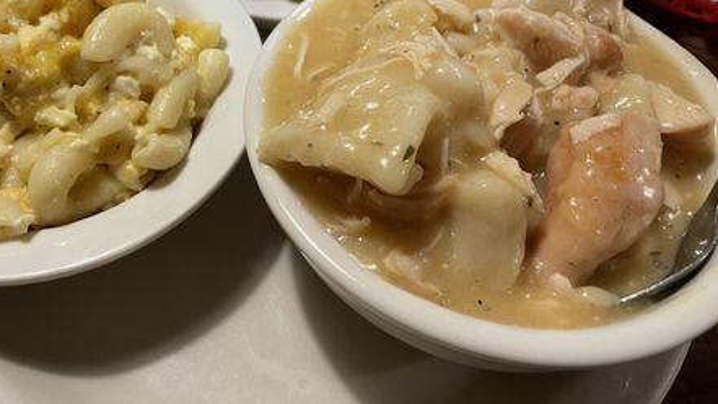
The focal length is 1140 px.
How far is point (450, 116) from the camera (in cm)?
30.5
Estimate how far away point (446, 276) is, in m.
0.301
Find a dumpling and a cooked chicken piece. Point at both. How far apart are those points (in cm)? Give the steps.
Dumpling: pixel (381, 103), depth ~ 30.4 cm
Cooked chicken piece: pixel (599, 193), depth ~ 30.3 cm
Difference across the image ~ 6.2 cm
Depth difference = 30.4 - 30.3 = 0.1 cm
Straight-line distance = sqrt(difference across the image**2 + depth difference**2) = sqrt(6.2**2 + 0.1**2) = 6.2 cm
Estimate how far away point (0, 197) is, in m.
0.333
